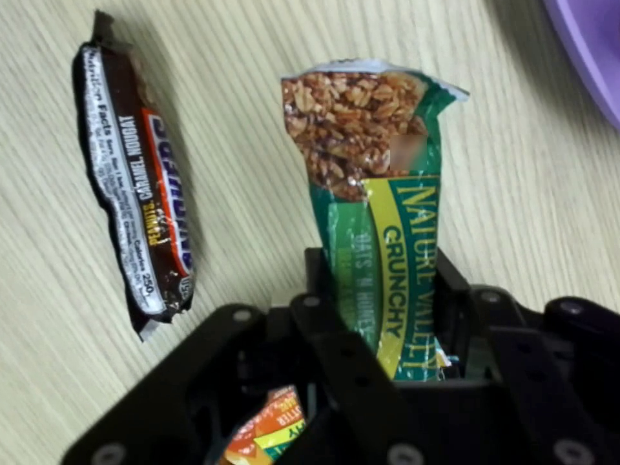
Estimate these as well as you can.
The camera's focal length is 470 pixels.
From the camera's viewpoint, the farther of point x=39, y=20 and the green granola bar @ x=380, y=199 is point x=39, y=20.
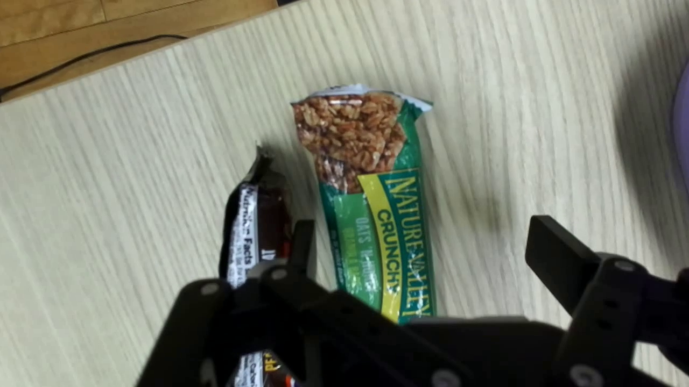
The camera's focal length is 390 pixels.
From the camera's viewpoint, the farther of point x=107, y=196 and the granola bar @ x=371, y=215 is point x=107, y=196.
